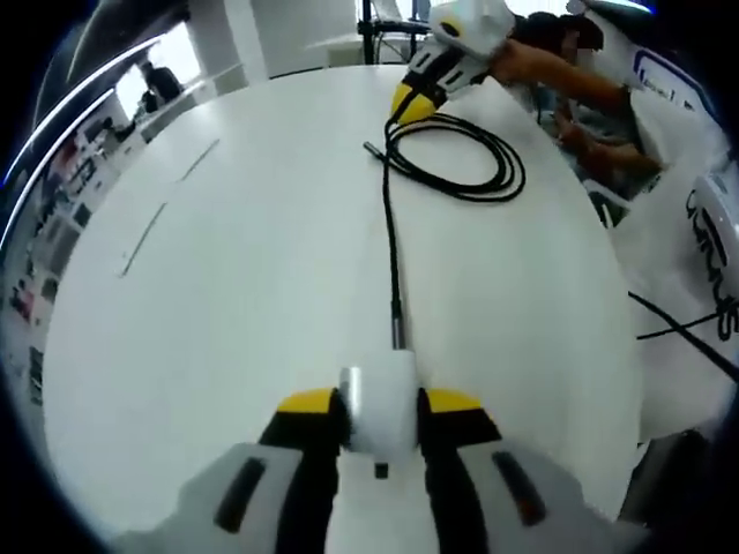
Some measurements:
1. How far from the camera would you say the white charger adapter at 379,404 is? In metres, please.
around 0.090 metres
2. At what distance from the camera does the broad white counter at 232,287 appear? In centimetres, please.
around 16.8 centimetres
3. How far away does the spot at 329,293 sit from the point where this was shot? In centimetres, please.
around 16.0 centimetres
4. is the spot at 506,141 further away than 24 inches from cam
nope
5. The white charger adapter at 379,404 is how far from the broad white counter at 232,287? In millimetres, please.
around 144 millimetres
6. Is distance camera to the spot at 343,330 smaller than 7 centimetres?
nope
